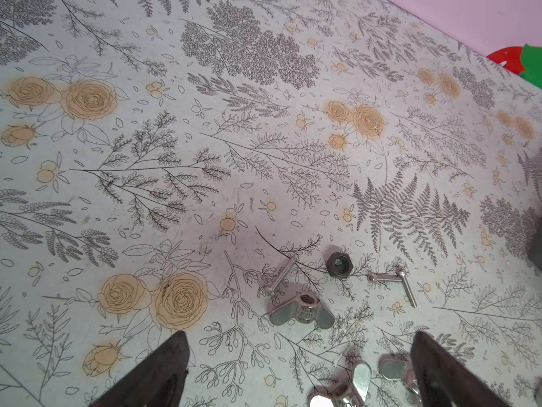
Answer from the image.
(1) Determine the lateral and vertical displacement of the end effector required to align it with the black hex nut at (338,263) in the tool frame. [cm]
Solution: Go 3.3 cm to the right and 5.2 cm down.
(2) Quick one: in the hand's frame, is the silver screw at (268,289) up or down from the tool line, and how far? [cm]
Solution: The up/down offset of the silver screw at (268,289) from the tool axis, in the gripper's frame, is 5.1 cm down.
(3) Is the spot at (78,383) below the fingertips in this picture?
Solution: Yes.
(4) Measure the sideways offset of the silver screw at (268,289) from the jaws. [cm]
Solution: I'd say 2.9 cm to the left.
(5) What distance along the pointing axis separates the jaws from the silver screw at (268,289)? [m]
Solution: 0.079 m forward.
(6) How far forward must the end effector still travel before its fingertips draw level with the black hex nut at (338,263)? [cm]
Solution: Something like 11.0 cm.
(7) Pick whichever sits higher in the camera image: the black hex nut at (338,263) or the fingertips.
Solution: In the camera image, the black hex nut at (338,263) appears higher than the fingertips.
